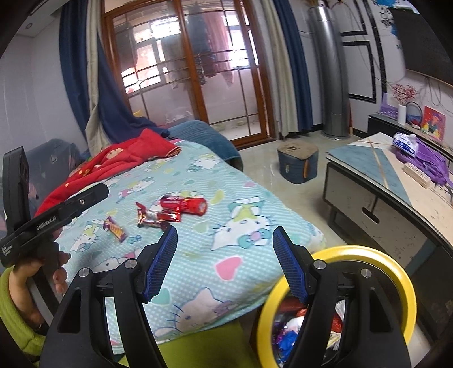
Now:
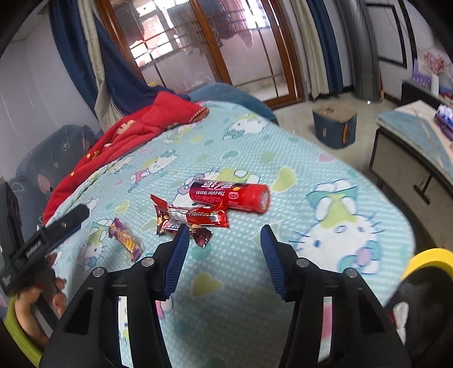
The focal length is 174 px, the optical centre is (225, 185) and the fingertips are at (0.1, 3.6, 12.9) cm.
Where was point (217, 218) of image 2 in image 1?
[174, 216]
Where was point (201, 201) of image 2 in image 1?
[166, 207]
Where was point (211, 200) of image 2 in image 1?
[172, 206]
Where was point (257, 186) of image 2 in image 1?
[198, 198]
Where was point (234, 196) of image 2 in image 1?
[184, 204]
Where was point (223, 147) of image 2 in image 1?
[186, 177]
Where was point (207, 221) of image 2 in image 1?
[168, 217]
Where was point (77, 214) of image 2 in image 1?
[96, 194]
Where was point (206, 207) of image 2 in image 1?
[169, 210]
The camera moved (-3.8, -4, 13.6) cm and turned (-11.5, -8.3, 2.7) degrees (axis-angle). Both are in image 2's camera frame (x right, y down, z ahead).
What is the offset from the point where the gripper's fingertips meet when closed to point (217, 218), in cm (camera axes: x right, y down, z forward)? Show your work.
In image 1: (174, 216)
Lens distortion: small
Without the rotation = (174, 216) rotated by (11.5, 8.3, -2.7) degrees = (202, 182)
Disparity in y = 182 - 218 = -36 px
Pixels from centre = 182 - 185 = -3 px
Depth = (focal length * move down - pixels from centre * move ahead) / disparity = (174 * (-4) - (-3) * 13.6) / (-36) = (-696 - (-40.8)) / (-36) = -655.2 / (-36) = 18.2 cm
Right of the camera = (x - centre x) * depth / focal length = (217 - 225) * 18.2 / 174 = -0.8 cm
Down from the camera = (y - centre y) * depth / focal length = (218 - 185) * 18.2 / 174 = 3.5 cm
From the fingertips = (right, down, depth) - fingertips = (-0.8, 3.5, 18.2) - (0.1, 3.6, 12.9) = (-0.9, -0.1, 5.3) cm
Between the fingers? no
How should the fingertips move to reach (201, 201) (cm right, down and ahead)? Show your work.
In image 1: (166, 207)
Lens distortion: small
Without the rotation = (166, 207) rotated by (11.5, 8.3, -2.7) degrees = (194, 174)
Disparity in y = 174 - 201 = -27 px
Pixels from centre = 174 - 185 = -11 px
Depth = (focal length * move down - pixels from centre * move ahead) / disparity = (174 * (-4) - (-11) * 13.6) / (-27) = (-696 - (-149.6)) / (-27) = -546.4 / (-27) = 20.2 cm
Right of the camera = (x - centre x) * depth / focal length = (201 - 225) * 20.2 / 174 = -2.8 cm
Down from the camera = (y - centre y) * depth / focal length = (201 - 185) * 20.2 / 174 = 1.9 cm
From the fingertips = (right, down, depth) - fingertips = (-2.8, 1.9, 20.2) - (0.1, 3.6, 12.9) = (-2.9, -1.7, 7.3) cm
Between the fingers? no
